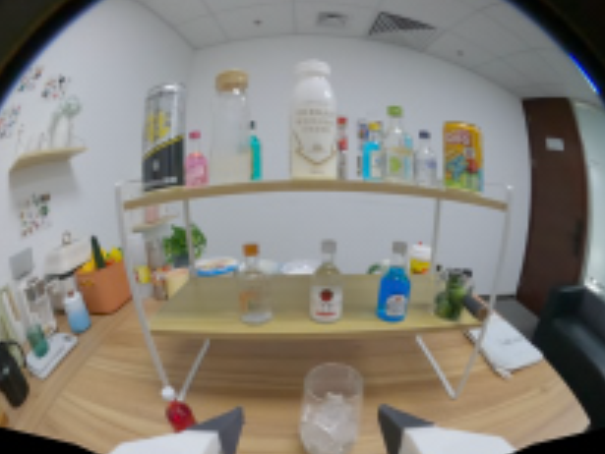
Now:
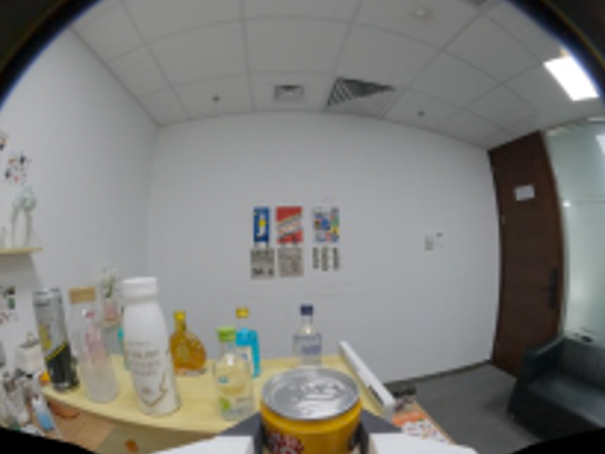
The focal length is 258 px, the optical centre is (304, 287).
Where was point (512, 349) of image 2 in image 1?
[536, 288]
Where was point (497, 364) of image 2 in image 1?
[521, 300]
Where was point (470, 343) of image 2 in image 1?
[499, 273]
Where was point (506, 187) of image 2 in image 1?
[538, 134]
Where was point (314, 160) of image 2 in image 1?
[358, 78]
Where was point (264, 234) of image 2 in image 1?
hidden
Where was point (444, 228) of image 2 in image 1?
hidden
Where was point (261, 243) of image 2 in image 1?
hidden
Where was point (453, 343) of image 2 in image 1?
[483, 269]
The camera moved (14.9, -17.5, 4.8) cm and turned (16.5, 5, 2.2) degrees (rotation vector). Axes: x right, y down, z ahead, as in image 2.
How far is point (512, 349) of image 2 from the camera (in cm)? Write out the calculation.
Same point in image 1: (536, 288)
Lens distortion: too large to triangulate
Depth by eye ≈ 207.6 cm
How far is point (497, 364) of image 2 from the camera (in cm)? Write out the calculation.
Same point in image 1: (521, 300)
Lens distortion: too large to triangulate
Depth by eye ≈ 228.8 cm
